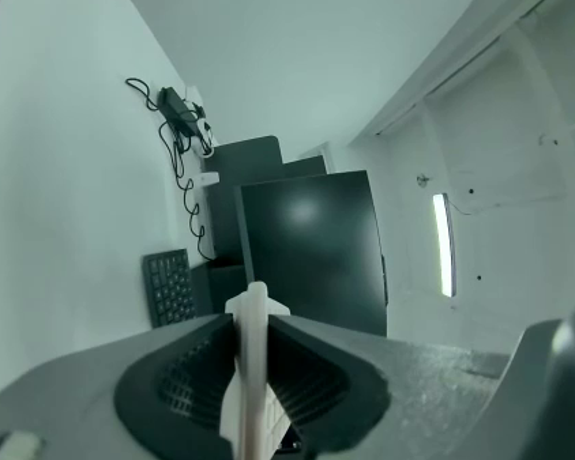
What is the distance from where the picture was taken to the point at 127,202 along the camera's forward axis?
0.696ft

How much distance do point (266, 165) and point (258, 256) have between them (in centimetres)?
27.2

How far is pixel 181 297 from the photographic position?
305 mm

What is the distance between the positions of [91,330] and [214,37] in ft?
4.156

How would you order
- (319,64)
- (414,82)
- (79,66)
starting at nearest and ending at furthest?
(79,66), (319,64), (414,82)

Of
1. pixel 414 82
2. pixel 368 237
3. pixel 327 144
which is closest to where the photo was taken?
pixel 368 237

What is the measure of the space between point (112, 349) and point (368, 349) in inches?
3.67

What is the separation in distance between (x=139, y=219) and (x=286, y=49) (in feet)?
4.349

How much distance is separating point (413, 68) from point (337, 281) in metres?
2.062

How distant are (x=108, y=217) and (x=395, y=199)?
3443 mm

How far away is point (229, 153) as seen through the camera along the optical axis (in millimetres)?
549

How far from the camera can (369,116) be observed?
7.378 ft

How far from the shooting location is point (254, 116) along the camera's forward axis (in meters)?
1.621

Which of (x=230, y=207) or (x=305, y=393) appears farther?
(x=230, y=207)

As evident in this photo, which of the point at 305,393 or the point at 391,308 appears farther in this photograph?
the point at 391,308

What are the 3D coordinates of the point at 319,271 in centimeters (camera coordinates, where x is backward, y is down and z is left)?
(-44.1, 8.8, -6.8)

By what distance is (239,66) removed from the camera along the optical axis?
1.007m

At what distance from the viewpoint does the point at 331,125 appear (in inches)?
87.98

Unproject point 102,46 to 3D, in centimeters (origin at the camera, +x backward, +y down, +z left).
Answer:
(-13.8, -24.4, 23.1)

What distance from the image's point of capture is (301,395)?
0.262ft

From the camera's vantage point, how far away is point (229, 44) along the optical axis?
0.824m

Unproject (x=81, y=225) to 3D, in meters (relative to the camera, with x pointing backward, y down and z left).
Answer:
(-0.134, 0.000, 0.192)
